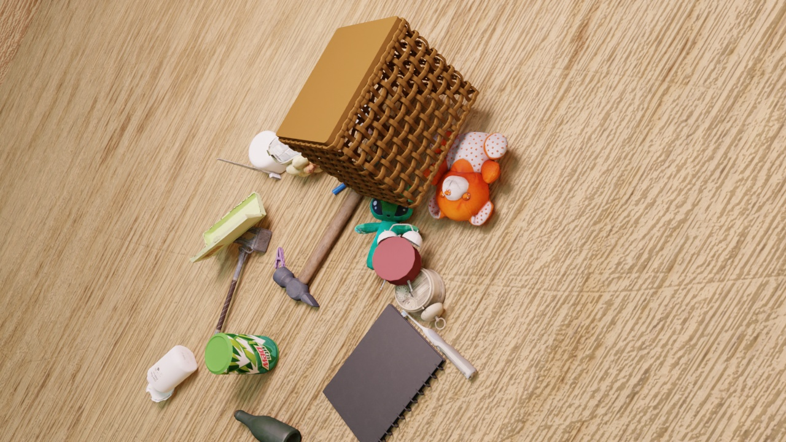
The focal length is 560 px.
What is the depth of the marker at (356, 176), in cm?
122.1
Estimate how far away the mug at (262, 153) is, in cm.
133.8
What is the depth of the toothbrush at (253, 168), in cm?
128.2
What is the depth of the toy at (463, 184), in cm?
103.7
